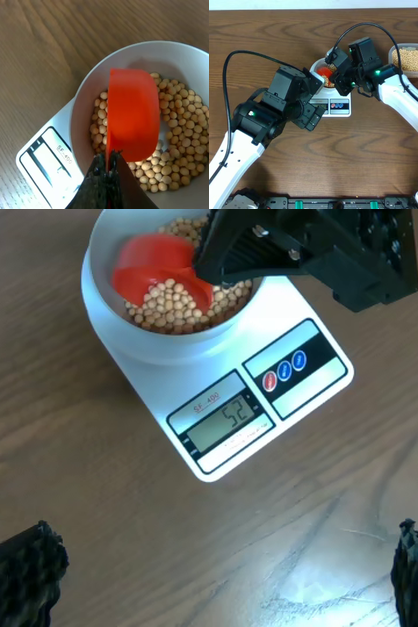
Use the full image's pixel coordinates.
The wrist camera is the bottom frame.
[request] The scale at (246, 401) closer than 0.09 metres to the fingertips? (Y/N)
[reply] N
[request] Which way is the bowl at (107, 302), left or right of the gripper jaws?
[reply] Left
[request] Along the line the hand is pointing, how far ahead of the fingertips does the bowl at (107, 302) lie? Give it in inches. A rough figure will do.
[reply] 7 inches
